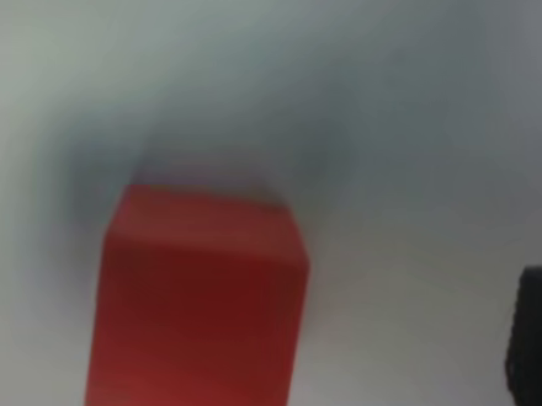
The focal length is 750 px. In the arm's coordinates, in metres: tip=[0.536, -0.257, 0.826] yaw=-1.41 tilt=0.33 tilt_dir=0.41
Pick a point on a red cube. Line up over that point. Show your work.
Red cube: pixel (197, 304)
Going straight down, the gripper lands at: (191, 270)
Error right in the picture ≈ 0.001 m
Error up in the picture ≈ -0.006 m
Picture right, in the arm's axes = (cos(yaw), sin(yaw)) = (cos(-1.41), sin(-1.41)) = (0.160, -0.987)
Picture up, in the arm's axes = (-sin(yaw), cos(yaw)) = (0.987, 0.160)
Move = error right × picture right + error up × picture up = 0.001 × (0.160, -0.987) + (-0.006) × (0.987, 0.160) = (-0.006, -0.002) m
Goal = tip + move = (0.536, -0.257) + (-0.006, -0.002) = (0.530, -0.259) m
Distance to move = √((-0.006)² + (-0.002)²) = 0.006 m
Already lined up (within 0.02 m)? 0.006 < 0.02, so yes
